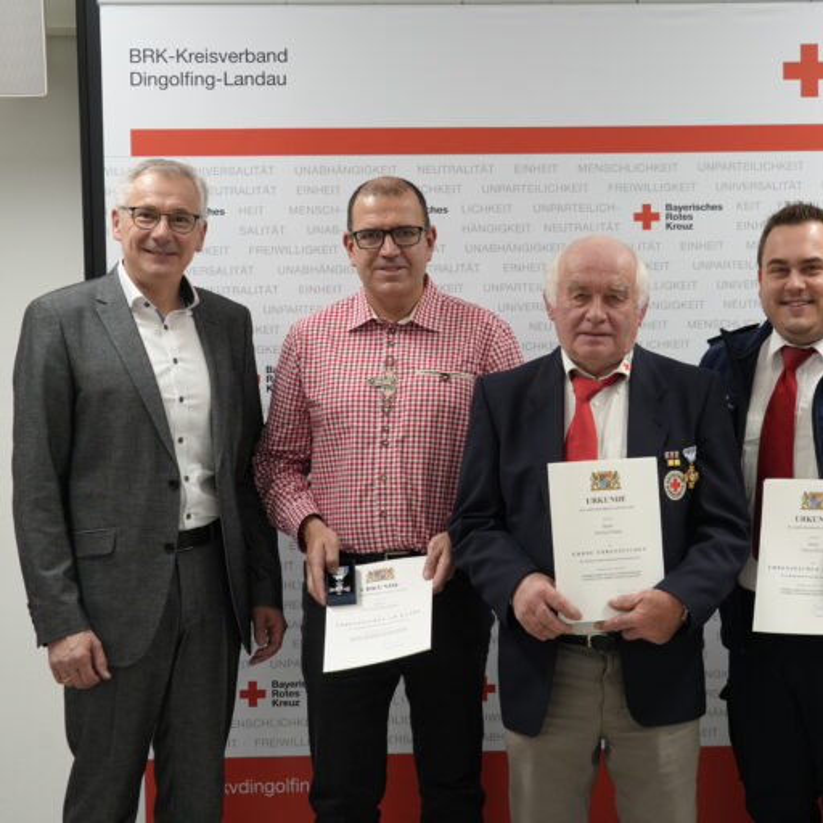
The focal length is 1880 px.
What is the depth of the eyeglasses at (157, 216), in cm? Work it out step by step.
Opposite edges: (119, 210), (204, 219)
Actual size ≈ 17.2 cm
Size in pixels = √((204 − 119)² + (219 − 210)²) = 85 px
Depth = focal length × actual size / size in pixels = 1880 × 17.2 / 85 = 380.4 cm
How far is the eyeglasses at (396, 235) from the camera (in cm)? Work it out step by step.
Opposite edges: (351, 238), (425, 233)
Actual size ≈ 14.9 cm
Size in pixels = √((425 − 351)² + (238 − 233)²) = 74 px
Depth = focal length × actual size / size in pixels = 1880 × 14.9 / 74 = 378.5 cm
